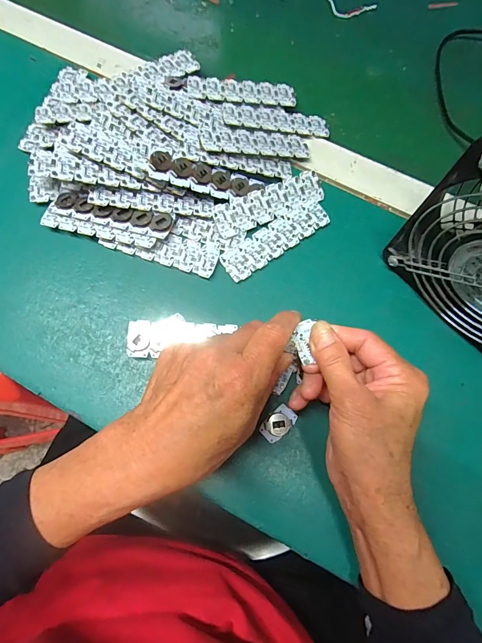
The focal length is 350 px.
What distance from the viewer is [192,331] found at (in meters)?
0.290

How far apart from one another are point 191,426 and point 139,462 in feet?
0.118

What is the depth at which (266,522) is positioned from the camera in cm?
26.0

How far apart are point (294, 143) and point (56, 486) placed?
13.36 inches

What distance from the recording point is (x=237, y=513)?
261 mm

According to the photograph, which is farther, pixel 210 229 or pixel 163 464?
pixel 210 229

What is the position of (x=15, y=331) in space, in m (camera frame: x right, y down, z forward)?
(-0.190, 0.008, 0.297)

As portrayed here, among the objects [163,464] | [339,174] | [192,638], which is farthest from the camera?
[339,174]

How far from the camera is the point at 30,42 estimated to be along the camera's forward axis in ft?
1.260

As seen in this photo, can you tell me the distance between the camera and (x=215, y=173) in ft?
1.029

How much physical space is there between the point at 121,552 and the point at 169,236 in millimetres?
297

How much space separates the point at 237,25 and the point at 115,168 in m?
0.253

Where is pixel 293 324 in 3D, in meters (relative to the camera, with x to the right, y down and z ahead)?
(0.034, 0.002, 0.226)

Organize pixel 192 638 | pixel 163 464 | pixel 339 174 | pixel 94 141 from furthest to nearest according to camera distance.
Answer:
1. pixel 339 174
2. pixel 94 141
3. pixel 192 638
4. pixel 163 464

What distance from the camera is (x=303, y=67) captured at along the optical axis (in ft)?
1.256

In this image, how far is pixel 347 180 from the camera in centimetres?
34.1

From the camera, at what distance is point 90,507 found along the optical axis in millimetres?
194

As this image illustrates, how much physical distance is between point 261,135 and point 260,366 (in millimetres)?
240

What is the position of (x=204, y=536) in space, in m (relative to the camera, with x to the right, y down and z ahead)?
(-0.047, 0.275, 0.450)

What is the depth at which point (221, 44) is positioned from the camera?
392mm

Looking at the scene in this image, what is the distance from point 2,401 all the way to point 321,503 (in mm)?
483

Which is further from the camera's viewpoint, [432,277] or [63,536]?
[432,277]

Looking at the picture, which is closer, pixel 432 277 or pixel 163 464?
pixel 163 464
